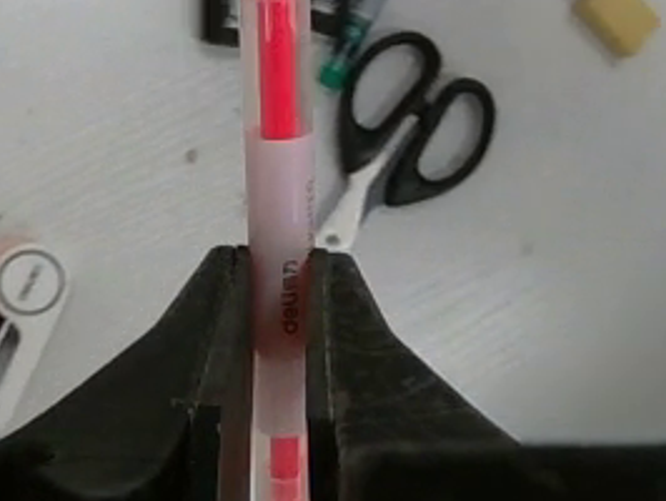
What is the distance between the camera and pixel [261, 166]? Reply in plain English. It's roughly 13.6 centimetres from the lens.
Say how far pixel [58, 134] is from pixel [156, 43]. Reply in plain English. It comes to 4.8 centimetres.
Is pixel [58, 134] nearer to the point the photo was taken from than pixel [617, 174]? Yes.
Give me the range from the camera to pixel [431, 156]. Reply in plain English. 38.7 centimetres.
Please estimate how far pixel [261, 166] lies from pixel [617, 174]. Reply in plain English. 31.2 centimetres or so.
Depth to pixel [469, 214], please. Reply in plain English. It's roughly 39.5 centimetres from the lens.
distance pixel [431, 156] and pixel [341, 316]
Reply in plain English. About 28.1 centimetres.
